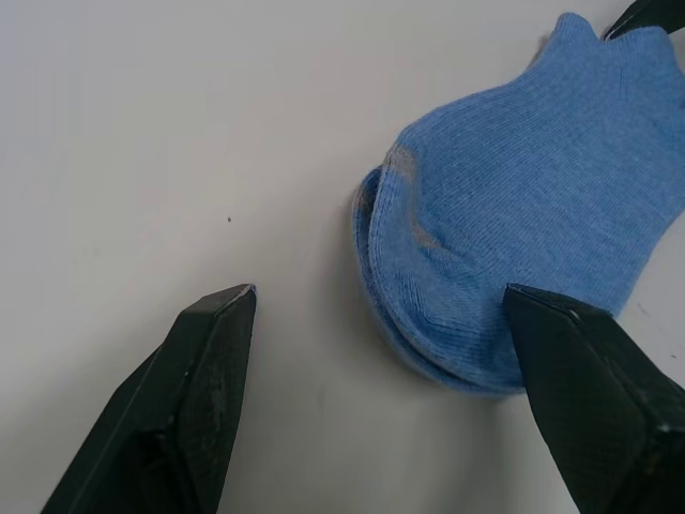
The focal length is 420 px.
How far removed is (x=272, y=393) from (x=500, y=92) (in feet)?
0.374

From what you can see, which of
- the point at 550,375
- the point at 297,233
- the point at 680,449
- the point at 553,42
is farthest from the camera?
the point at 553,42

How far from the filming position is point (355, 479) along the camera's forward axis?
3.52 inches

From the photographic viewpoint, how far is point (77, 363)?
0.088m

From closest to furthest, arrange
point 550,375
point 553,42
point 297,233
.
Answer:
point 550,375 < point 297,233 < point 553,42

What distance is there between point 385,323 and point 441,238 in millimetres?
31

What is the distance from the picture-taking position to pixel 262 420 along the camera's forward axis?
90mm

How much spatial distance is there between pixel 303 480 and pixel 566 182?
113 mm

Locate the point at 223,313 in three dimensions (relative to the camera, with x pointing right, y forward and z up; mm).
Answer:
(-21, 75, -10)

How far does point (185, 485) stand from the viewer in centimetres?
6.1

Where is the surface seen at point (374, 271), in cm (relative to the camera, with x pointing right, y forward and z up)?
(0.7, 9.2, -0.3)

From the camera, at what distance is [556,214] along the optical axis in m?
0.123

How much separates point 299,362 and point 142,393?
0.041 meters

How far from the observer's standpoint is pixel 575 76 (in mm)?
150

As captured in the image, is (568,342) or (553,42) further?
(553,42)

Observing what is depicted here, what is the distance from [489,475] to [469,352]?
29 mm

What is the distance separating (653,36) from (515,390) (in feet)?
0.580

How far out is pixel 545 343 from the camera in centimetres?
7.9

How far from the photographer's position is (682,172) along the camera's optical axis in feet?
0.481

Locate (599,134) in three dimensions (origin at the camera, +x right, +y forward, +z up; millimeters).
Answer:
(89, 143, 42)

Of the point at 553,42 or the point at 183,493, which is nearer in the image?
the point at 183,493

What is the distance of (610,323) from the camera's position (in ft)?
0.236

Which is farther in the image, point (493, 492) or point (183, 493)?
point (493, 492)
